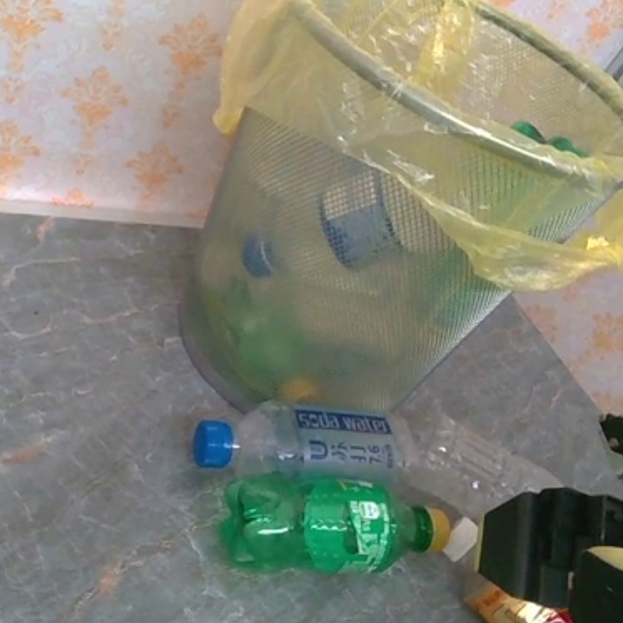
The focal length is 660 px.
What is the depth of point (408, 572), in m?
0.474
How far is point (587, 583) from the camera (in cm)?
8.8
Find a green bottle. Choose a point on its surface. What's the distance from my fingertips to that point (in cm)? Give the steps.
Where the fingertips would meet: at (244, 585), depth: about 9.4 cm
Green bottle: at (328, 525), depth: about 40.9 cm
Forward = object depth - fingertip depth = 40.9 - 9.4 = 31.5 cm
Right of the fingertips: about 5.6 cm
Down from the fingertips: about 7.9 cm
Straight-line distance = sqrt(forward^2 + right^2 + down^2) = sqrt(31.5^2 + 5.6^2 + 7.9^2) = 33.0 cm
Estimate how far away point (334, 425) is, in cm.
46.3
